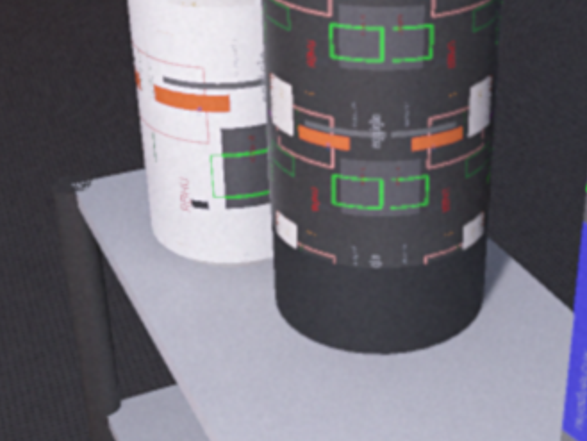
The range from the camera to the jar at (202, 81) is 1.5 feet.
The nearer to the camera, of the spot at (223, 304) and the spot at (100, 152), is the spot at (223, 304).
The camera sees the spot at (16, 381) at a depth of 6.8 feet.
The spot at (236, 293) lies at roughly 1.6 feet from the camera.
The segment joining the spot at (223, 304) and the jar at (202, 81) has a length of 0.3 feet.
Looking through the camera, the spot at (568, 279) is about 7.5 feet away.
